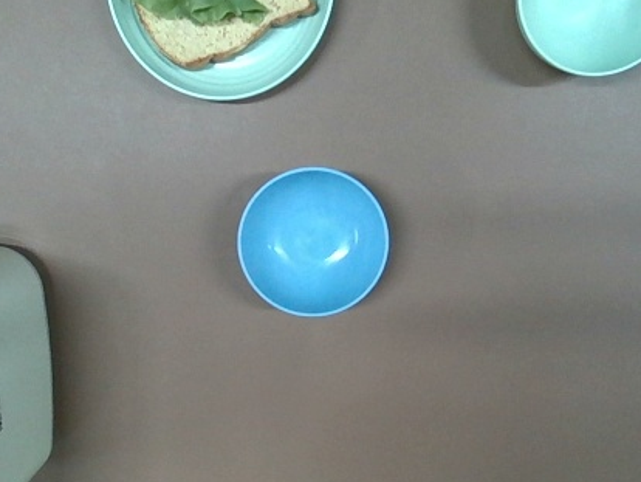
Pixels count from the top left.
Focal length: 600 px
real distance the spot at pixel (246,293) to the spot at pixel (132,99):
21.5 cm.
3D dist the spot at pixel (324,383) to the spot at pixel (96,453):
26.3 cm.
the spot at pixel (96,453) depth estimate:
63.0 cm.
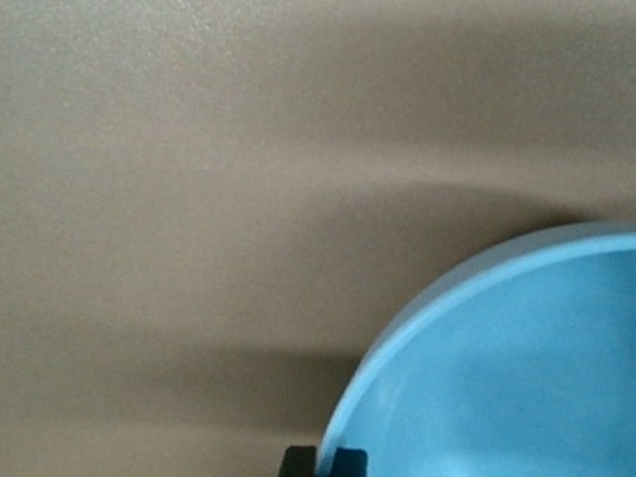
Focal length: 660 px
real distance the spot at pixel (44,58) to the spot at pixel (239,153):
5.5 cm.
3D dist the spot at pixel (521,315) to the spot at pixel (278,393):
7.8 cm.
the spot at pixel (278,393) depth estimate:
20.1 cm.
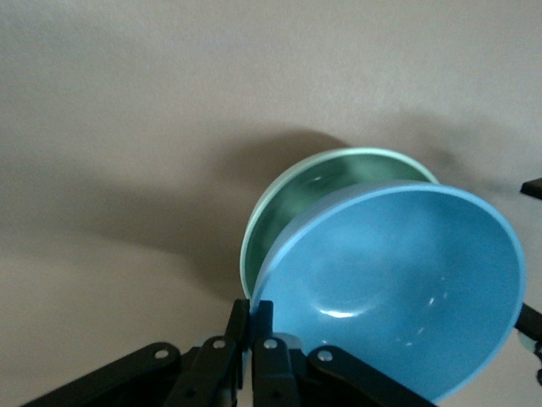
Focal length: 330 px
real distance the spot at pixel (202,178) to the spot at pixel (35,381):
20.8 cm.
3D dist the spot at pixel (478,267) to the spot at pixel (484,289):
1.2 cm.
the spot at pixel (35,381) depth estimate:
25.1 cm.
